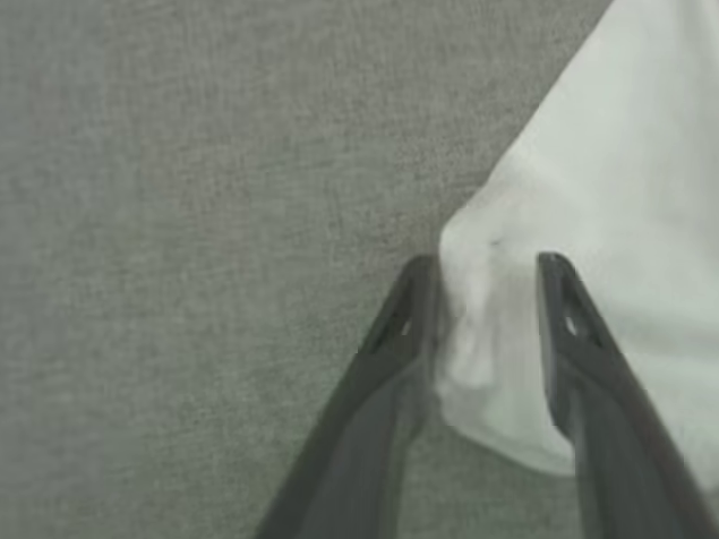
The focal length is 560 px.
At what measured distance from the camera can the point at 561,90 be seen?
0.387ft

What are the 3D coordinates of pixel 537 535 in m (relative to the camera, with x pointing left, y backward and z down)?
(-0.039, -0.120, 0.059)

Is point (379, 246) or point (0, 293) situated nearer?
point (379, 246)

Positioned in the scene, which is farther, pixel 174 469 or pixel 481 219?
pixel 174 469

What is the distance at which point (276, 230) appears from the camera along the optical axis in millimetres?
136

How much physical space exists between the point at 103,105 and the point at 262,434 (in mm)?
92

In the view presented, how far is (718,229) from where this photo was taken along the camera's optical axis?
0.338 feet

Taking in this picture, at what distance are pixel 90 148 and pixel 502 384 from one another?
0.118m

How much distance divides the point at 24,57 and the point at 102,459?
106 mm

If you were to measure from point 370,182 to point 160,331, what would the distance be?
2.44 inches

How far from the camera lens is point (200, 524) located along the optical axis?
14.0 cm

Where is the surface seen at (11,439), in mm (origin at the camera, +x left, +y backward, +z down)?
(85, -155, 42)

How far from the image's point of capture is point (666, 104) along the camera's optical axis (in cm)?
11.0

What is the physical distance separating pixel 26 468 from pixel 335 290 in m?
0.090

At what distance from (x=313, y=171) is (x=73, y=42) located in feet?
0.249

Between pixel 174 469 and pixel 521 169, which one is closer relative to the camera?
pixel 521 169

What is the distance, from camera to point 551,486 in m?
0.119

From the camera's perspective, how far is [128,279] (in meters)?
0.147

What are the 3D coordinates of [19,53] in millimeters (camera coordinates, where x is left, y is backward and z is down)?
(90, -160, -58)

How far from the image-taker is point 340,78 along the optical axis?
13.3cm

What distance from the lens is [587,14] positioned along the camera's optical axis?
0.118 metres
